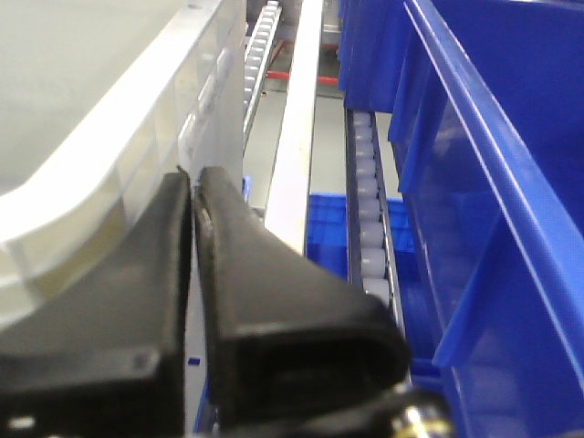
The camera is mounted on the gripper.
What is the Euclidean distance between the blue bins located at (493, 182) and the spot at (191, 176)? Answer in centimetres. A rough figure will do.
14 cm
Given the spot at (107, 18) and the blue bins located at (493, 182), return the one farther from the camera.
the spot at (107, 18)
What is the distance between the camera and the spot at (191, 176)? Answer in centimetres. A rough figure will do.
24 cm
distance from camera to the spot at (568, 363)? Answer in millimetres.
167 mm
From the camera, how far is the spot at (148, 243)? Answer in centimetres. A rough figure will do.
9 cm
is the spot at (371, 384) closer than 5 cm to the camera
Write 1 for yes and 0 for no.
0
